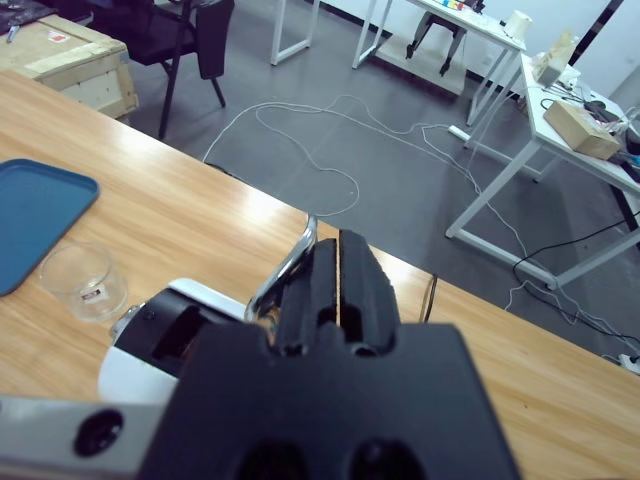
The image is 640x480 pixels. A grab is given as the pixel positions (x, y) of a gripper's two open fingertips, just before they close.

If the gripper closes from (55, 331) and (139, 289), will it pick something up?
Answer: No

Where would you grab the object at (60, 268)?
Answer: [[40, 291], [118, 258]]

